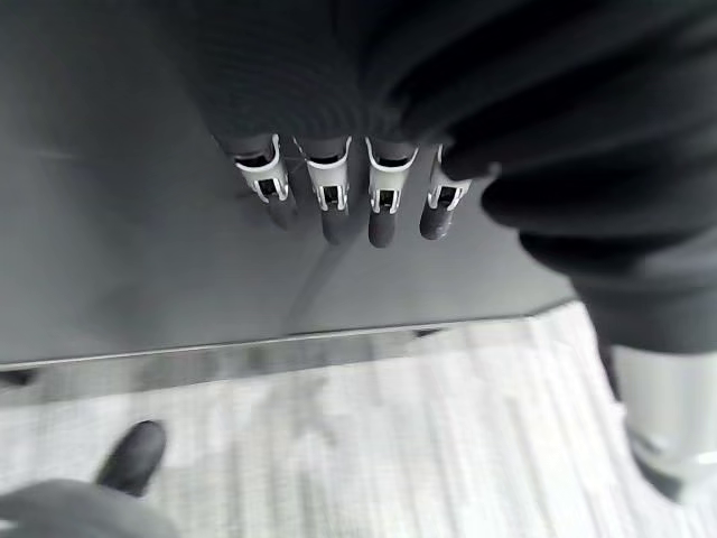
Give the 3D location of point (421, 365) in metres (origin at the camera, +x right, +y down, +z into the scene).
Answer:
(0.115, 0.156, 0.732)

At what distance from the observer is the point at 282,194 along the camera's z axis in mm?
133

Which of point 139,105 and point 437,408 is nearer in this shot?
point 139,105

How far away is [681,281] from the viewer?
0.094 meters

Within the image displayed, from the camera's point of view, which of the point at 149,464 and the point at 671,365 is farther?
the point at 149,464

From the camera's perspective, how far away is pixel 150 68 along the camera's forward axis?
5.80 inches

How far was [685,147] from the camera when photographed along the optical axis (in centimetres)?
5.1

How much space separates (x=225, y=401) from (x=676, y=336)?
61.6 centimetres

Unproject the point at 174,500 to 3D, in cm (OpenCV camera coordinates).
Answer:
(-29.0, 31.5, 53.1)

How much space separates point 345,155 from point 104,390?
2.051 ft

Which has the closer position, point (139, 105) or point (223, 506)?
point (139, 105)

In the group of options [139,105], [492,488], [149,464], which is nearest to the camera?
[139,105]

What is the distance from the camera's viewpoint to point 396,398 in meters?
0.692

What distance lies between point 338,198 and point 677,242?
0.346 ft

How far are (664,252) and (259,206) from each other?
0.203m

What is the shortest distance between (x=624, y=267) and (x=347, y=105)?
8.4 centimetres

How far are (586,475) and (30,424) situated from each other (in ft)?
3.389

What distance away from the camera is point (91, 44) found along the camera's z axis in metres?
0.135

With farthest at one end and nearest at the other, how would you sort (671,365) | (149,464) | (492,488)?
(492,488), (149,464), (671,365)

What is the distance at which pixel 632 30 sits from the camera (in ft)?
0.131

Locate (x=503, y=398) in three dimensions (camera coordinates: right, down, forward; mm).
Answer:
(300, 235, 771)

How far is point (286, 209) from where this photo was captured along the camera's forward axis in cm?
14.1

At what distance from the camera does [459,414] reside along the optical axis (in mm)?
726
